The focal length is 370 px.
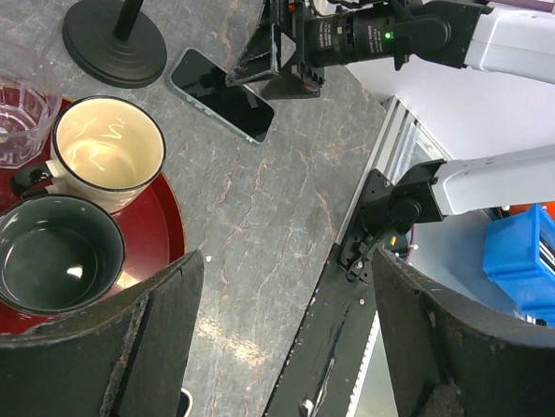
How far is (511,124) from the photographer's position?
705mm

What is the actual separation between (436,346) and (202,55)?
1.642 feet

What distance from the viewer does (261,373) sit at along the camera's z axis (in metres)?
0.430

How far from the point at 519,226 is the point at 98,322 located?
84.5cm

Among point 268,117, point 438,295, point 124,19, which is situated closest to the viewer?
point 438,295

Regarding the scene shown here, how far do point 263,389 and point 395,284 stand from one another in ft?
1.208

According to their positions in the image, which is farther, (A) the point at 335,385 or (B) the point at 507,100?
(B) the point at 507,100

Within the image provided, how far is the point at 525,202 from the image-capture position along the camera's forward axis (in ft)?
1.336

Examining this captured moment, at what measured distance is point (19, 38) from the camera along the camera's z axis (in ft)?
1.265

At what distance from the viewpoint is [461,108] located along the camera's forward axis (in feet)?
2.366

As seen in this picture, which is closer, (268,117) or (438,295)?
(438,295)

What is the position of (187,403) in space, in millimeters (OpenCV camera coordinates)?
(-91, 197, 370)

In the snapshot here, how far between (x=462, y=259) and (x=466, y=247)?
0.122 feet

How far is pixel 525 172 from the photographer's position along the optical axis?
1.274 ft

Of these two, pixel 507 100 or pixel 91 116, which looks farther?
pixel 507 100

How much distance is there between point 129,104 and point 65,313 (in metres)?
0.184

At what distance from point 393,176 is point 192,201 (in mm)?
400

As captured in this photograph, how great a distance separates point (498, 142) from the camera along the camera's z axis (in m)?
0.746

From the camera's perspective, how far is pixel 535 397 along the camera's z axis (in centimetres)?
5.3

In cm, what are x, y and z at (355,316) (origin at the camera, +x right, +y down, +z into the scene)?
(11.4, 15.7, 52.9)

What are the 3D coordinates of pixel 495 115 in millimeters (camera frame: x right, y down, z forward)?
(433, -185, 704)

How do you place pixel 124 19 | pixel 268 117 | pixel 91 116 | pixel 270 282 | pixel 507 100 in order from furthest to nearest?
pixel 507 100 → pixel 268 117 → pixel 270 282 → pixel 124 19 → pixel 91 116

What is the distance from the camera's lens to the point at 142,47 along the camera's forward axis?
44.2cm
